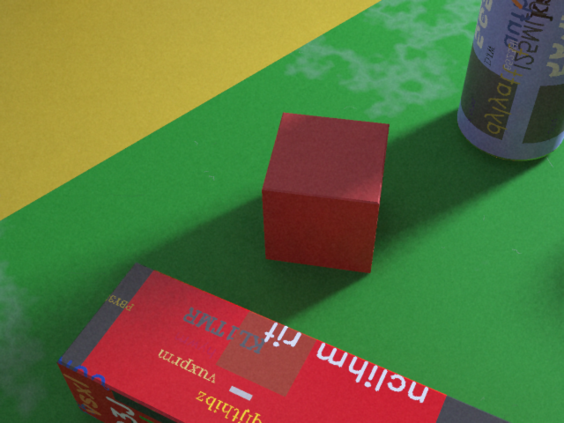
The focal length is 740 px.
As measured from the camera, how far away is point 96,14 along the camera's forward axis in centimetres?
174.5

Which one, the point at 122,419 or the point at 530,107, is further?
the point at 530,107

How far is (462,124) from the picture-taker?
0.367m

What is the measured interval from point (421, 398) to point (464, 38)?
25.4cm

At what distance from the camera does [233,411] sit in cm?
23.8

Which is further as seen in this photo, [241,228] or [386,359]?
[241,228]

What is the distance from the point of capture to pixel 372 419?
0.235 m

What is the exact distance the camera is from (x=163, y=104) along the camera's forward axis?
1.530 metres

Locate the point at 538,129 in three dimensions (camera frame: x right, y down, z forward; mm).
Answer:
(119, -38, 341)

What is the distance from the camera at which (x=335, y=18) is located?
171.6 cm

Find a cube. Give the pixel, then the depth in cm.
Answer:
[324,191], 28.9 cm

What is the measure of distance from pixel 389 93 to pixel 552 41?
0.353 feet

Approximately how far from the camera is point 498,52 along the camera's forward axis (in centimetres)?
32.0

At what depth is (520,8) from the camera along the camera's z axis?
29.9cm

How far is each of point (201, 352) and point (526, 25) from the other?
18.5 centimetres

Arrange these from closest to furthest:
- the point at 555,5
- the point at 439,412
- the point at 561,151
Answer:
the point at 439,412 → the point at 555,5 → the point at 561,151

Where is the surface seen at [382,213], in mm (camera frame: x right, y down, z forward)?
(46, 1, 341)

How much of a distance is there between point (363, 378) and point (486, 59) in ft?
0.531
